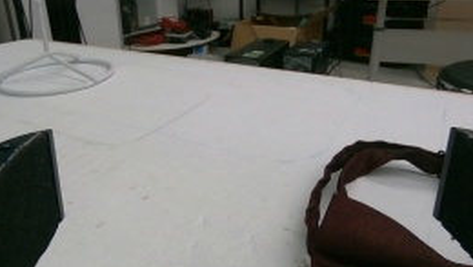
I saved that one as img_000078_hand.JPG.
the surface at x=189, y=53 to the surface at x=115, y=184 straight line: 294 centimeters
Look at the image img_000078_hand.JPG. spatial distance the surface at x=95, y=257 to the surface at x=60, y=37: 115 centimeters
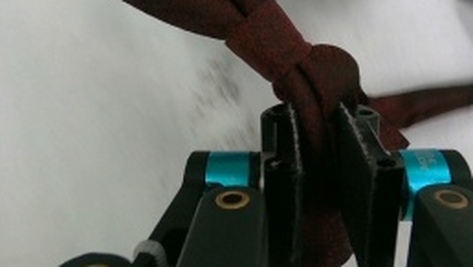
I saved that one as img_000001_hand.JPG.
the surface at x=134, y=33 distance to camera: 16 centimeters
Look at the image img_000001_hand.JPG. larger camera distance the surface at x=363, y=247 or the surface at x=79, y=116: The surface at x=79, y=116
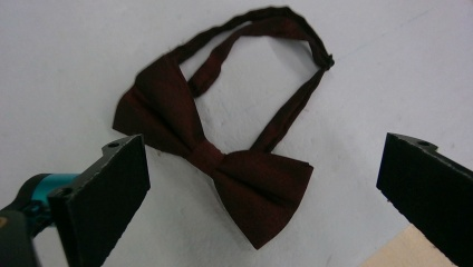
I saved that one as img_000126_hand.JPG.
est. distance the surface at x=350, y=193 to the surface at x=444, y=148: 9 centimeters
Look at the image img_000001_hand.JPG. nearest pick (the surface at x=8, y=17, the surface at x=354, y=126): The surface at x=354, y=126
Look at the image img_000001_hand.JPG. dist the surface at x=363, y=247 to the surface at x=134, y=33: 12 centimeters
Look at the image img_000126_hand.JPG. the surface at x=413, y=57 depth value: 20 centimeters
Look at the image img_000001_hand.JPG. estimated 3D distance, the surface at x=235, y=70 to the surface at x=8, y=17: 9 centimeters
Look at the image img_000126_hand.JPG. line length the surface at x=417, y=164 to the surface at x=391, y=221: 10 centimeters
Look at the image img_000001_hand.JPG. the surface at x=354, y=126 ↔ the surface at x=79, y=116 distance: 11 centimeters
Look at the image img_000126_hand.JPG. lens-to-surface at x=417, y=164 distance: 8 centimeters
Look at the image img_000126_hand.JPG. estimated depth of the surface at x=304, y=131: 17 centimeters
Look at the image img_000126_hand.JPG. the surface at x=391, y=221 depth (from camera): 16 centimeters
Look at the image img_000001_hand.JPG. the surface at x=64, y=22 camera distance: 16 centimeters
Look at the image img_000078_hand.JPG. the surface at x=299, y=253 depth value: 19 centimeters
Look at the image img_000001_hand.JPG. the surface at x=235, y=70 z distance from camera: 15 centimeters
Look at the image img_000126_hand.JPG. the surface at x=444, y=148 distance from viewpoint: 18 centimeters
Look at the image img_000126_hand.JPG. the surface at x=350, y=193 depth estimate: 16 centimeters
